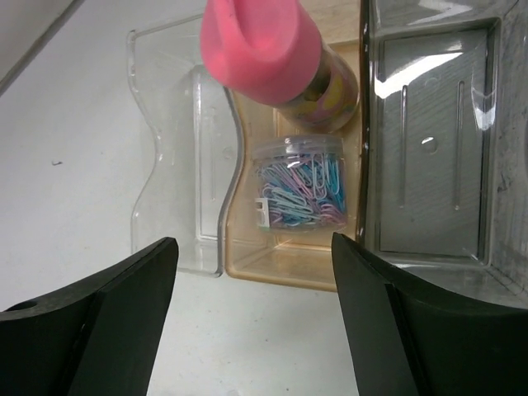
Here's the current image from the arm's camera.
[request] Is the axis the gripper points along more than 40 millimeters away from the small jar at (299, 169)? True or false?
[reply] False
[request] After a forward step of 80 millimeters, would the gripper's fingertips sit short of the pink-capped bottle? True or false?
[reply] False
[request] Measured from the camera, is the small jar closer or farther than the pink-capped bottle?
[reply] farther
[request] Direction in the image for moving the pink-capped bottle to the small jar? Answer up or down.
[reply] down
